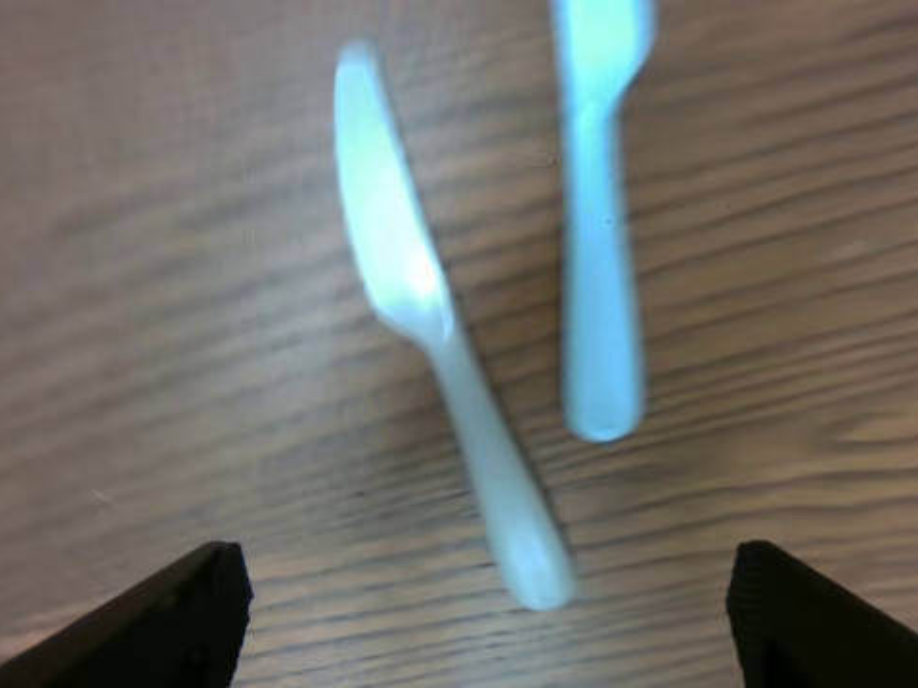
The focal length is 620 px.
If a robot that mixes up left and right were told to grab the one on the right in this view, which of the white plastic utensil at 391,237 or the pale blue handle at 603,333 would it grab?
the white plastic utensil
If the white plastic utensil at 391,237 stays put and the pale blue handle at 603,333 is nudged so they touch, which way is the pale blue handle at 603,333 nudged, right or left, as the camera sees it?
left
